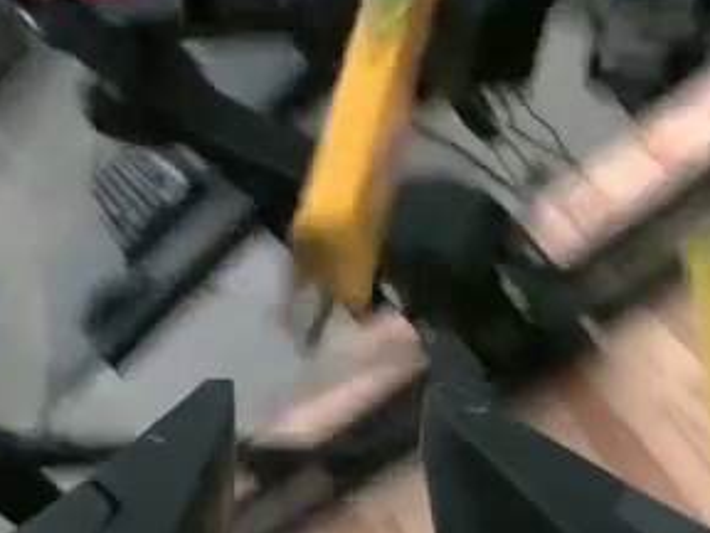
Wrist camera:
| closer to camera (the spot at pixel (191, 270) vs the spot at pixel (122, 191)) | the spot at pixel (191, 270) |
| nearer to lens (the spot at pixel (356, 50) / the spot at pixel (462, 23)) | the spot at pixel (356, 50) |
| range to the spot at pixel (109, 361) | 99.7 cm |
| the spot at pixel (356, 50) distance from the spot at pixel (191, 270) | 84.7 cm |
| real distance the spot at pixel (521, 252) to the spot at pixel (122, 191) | 78.7 cm |
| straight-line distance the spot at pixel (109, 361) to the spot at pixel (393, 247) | 56.8 cm |
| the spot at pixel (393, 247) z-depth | 56.3 cm |
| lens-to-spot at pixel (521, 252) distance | 66.4 cm |
